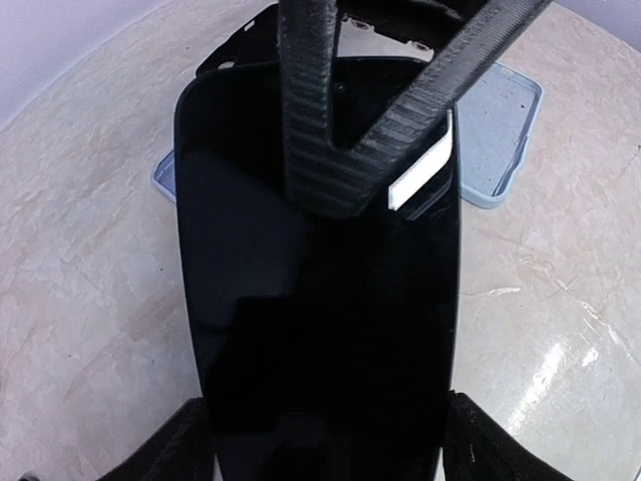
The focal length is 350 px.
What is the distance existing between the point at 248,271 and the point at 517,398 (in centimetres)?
15.6

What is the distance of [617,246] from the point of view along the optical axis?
18.4 centimetres

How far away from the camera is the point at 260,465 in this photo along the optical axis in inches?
3.69

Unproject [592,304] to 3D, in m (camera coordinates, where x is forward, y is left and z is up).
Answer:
(0.170, -0.165, -0.038)

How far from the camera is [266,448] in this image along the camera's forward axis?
93mm

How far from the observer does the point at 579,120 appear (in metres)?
0.237

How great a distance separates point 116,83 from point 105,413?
0.329 metres

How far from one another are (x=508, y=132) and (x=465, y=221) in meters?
0.090

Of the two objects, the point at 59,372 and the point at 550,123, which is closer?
the point at 59,372

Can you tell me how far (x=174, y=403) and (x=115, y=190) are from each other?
0.168 metres

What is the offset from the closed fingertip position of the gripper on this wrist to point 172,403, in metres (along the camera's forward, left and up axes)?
(0.074, 0.083, -0.038)

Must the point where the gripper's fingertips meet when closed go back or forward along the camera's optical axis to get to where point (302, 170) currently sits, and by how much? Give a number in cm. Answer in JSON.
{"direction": "back", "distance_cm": 1.9}

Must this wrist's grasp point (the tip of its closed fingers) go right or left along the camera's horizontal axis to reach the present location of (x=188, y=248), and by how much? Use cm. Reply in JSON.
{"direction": "left", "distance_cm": 3.7}

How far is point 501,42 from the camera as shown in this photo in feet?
0.200

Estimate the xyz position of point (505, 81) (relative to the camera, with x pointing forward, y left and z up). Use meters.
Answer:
(0.258, -0.159, 0.138)

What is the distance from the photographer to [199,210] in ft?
0.292

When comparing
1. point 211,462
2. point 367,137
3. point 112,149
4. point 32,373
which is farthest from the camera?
point 112,149

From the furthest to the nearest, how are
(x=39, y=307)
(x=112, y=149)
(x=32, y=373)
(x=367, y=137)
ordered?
(x=112, y=149)
(x=39, y=307)
(x=32, y=373)
(x=367, y=137)

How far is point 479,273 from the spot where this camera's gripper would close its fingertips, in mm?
133

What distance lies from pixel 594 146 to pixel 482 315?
0.187 m

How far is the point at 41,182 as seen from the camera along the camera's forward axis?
0.261 meters

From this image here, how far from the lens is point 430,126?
2.78 inches

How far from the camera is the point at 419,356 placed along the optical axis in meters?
0.090

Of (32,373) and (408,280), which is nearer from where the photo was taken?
(408,280)

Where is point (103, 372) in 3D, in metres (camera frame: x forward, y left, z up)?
(0.178, 0.133, -0.080)

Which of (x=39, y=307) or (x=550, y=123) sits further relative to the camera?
(x=550, y=123)

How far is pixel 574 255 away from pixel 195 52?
38.5 cm
